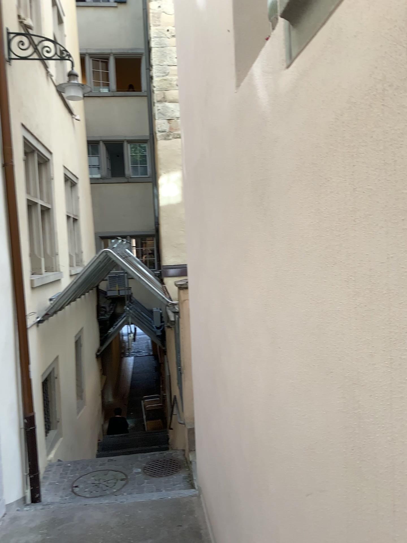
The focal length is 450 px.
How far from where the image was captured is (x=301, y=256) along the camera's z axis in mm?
1190

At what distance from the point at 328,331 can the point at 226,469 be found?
1.84 m

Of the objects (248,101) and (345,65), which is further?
(248,101)

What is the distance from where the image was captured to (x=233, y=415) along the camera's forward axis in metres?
2.29

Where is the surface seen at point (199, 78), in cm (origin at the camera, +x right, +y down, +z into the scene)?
(-3, -119, 281)

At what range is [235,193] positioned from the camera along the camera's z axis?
1.94 metres

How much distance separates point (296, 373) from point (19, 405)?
12.4 ft

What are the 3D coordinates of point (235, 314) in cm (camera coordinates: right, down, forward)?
(14, 20, 208)

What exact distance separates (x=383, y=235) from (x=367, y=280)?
105mm

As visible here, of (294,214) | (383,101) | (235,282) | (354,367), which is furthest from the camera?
(235,282)

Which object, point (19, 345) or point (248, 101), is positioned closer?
point (248, 101)

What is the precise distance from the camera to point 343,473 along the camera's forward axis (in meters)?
1.00

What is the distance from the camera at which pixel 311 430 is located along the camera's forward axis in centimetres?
118

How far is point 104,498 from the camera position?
4309mm

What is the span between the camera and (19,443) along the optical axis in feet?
13.9

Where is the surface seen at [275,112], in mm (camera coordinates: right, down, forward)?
(209, -462, 1328)

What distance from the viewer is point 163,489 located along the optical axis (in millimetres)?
4449

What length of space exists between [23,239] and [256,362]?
12.3 feet

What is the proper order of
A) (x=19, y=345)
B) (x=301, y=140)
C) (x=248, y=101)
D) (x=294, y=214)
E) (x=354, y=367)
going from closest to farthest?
(x=354, y=367), (x=301, y=140), (x=294, y=214), (x=248, y=101), (x=19, y=345)

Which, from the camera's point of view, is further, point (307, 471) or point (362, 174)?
point (307, 471)

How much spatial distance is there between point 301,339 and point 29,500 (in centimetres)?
405

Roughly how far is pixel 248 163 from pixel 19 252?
3559 millimetres

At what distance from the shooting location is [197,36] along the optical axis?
9.20ft
